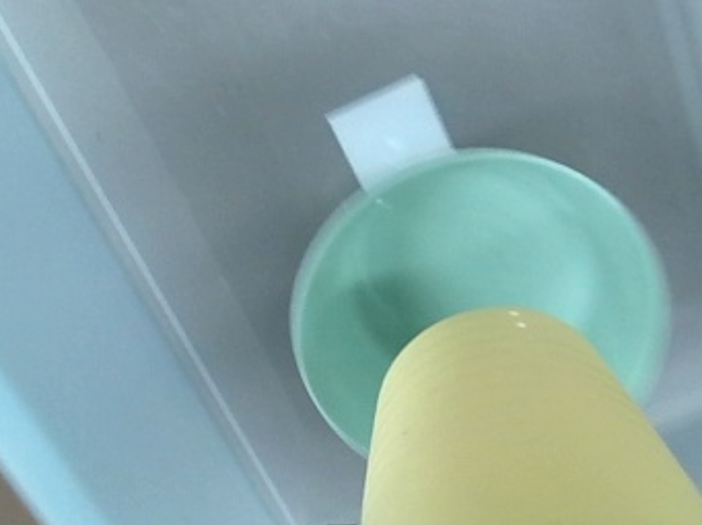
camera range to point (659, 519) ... 4.8 inches
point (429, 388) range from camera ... 6.7 inches
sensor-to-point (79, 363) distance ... 10.2 inches
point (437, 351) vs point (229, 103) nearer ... Point (437, 351)
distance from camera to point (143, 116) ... 11.0 inches
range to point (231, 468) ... 12.7 inches
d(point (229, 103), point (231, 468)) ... 5.7 inches
